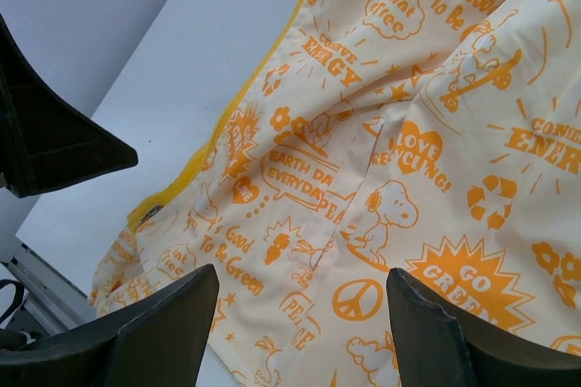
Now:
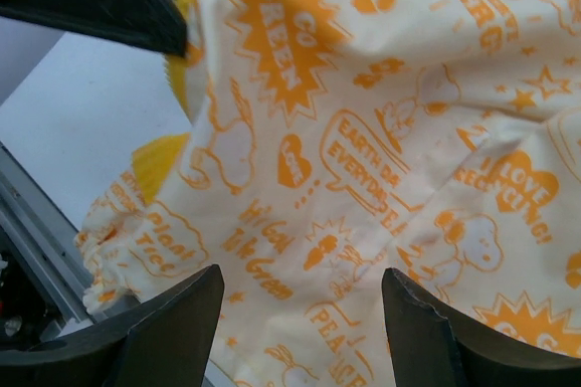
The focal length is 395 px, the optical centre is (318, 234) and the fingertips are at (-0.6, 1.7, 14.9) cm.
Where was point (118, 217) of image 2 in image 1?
[118, 268]
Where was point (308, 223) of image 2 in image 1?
[263, 228]
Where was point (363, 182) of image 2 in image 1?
[297, 186]
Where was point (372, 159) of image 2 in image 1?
[300, 167]
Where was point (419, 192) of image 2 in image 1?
[349, 183]
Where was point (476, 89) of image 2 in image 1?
[364, 98]
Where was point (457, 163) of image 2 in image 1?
[370, 150]
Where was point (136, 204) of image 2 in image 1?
[129, 252]
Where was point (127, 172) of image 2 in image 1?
[123, 231]
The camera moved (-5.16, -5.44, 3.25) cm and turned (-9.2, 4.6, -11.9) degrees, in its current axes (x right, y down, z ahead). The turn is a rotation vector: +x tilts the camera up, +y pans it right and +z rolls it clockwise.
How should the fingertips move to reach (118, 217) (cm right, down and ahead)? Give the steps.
Match in image 1: (118, 268)
Lens distortion: small
With the camera's turn undone = (118, 268) rotated by (9.2, -4.6, 11.9) degrees = (79, 157)
Shift in y = 157 − 217 = -60 px
Pixels from centre = 157 − 234 = -77 px
Depth = (focal length × move down − pixels from centre × move ahead) / shift = (395 × (-5.44) − (-77) × 3.25) / (-60) = (-2148.8 − (-250.25)) / (-60) = -1898.55 / (-60) = 31.6 cm
Right of the camera ≈ -16.1 cm
Down from the camera ≈ -1.3 cm
Offset = (right, down, depth) − fingertips = (-16.1, -1.3, 31.6) − (-0.6, 1.7, 14.9) = (-15.5, -3.0, 16.7) cm
Is that point where the fingertips would close? no
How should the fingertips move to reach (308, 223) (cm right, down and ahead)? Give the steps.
Match in image 1: (263, 228)
Lens distortion: small
With the camera's turn undone = (263, 228) rotated by (9.2, -4.6, 11.9) degrees = (238, 149)
Shift in y = 149 − 223 = -74 px
Pixels from centre = 149 − 234 = -85 px
Depth = (focal length × move down − pixels from centre × move ahead) / shift = (395 × (-5.44) − (-85) × 3.25) / (-74) = (-2148.8 − (-276.25)) / (-74) = -1872.55 / (-74) = 25.3 cm
Right of the camera = (x − centre x) × depth / focal length = (308 − 318) × 25.3 / 395 = -0.6 cm
Down from the camera = (y − centre y) × depth / focal length = (223 − 234) × 25.3 / 395 = -0.7 cm
Offset = (right, down, depth) − fingertips = (-0.6, -0.7, 25.3) − (-0.6, 1.7, 14.9) = (0.0, -2.4, 10.4) cm
Is that point where the fingertips would close? no
